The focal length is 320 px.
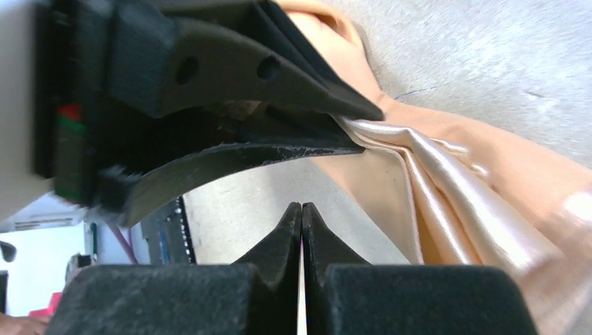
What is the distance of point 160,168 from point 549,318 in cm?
13.6

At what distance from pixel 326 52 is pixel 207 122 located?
0.09 m

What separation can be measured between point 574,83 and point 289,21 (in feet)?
0.37

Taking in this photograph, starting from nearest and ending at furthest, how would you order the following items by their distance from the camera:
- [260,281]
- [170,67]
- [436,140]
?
[260,281] < [170,67] < [436,140]

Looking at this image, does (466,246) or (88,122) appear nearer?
(88,122)

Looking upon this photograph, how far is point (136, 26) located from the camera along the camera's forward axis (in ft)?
0.22

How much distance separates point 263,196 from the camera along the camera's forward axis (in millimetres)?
251

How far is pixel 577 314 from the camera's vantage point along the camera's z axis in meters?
0.10

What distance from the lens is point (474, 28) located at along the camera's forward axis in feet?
0.45

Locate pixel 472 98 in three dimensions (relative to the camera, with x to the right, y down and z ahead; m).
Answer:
(0.077, -0.030, 0.136)

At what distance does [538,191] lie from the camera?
0.348 ft

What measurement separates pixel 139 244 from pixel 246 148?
42.4 cm

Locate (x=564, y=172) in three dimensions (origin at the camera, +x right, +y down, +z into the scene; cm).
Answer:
(9.1, 0.2, 10.4)

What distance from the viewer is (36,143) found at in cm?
8.3

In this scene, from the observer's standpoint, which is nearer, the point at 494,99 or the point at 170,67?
the point at 170,67

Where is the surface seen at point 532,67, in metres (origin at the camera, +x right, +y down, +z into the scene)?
(0.092, -0.039, 0.120)

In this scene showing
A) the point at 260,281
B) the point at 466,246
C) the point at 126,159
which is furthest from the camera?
the point at 466,246

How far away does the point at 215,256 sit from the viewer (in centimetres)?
30.5

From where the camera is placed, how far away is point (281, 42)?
0.429 ft

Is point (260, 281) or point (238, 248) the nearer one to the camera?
point (260, 281)

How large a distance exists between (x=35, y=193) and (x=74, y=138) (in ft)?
0.08

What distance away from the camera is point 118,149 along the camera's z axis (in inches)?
3.55

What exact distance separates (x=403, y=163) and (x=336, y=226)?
7.2cm
